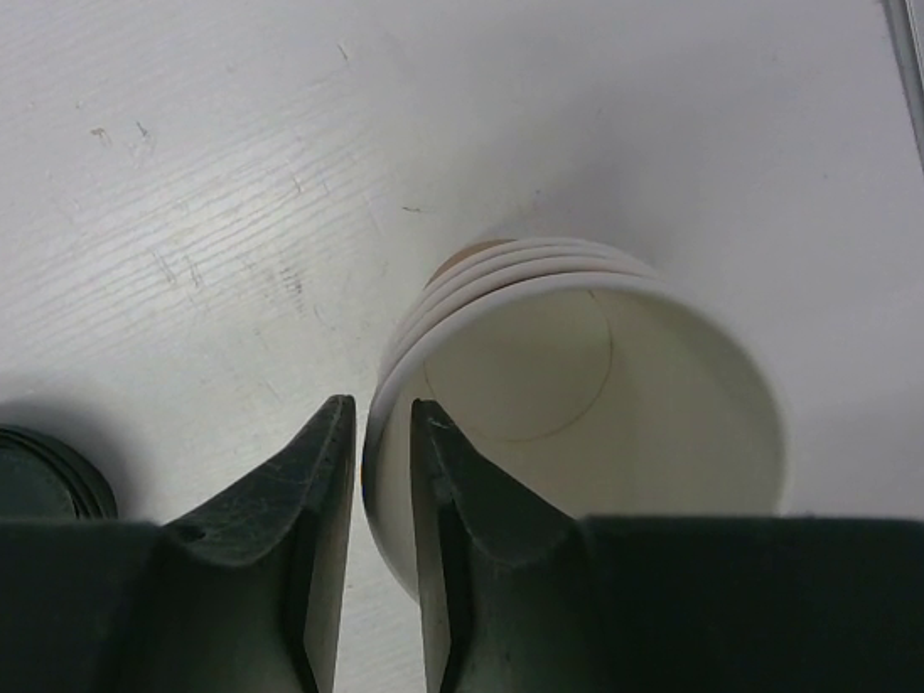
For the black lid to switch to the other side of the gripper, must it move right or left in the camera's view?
right
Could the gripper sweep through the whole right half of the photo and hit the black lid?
no
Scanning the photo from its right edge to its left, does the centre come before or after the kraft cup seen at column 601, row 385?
after
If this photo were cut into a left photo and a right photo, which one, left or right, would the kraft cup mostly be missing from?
left
